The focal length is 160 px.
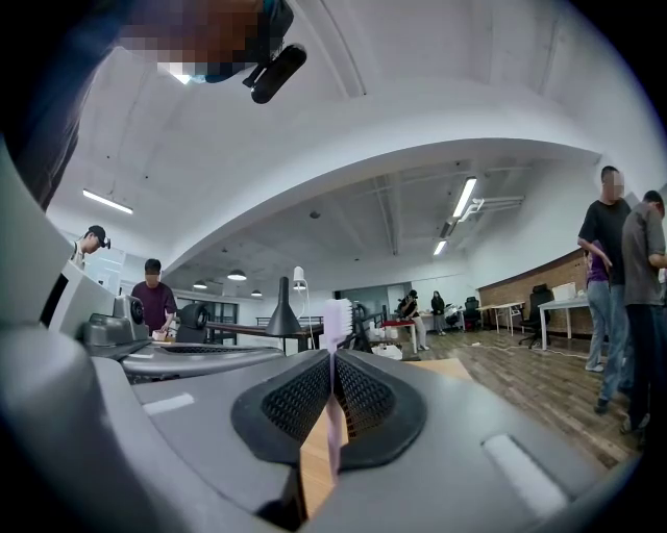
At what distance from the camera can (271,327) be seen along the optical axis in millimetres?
535

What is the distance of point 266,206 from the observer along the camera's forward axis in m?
1.44

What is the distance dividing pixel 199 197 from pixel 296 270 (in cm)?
295.9

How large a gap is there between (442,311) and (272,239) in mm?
5696

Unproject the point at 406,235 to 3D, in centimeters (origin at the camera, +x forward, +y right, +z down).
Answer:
(470.9, 233.8, -102.9)

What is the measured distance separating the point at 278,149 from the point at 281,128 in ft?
1.23

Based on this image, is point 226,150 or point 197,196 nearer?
point 226,150

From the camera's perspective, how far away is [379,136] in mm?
1029

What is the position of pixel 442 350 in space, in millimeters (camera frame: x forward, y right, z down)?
(2797, 2370, 1809)

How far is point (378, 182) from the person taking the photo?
2.65 metres

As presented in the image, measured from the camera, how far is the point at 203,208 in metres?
2.22

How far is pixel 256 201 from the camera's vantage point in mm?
1435

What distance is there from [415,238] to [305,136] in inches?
181.50

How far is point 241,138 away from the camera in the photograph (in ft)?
5.39

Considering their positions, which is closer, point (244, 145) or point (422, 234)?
point (244, 145)

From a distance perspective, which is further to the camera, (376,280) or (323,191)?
(376,280)

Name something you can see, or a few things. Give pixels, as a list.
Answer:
- pale handle (330, 443)

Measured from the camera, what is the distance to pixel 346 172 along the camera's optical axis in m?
1.12
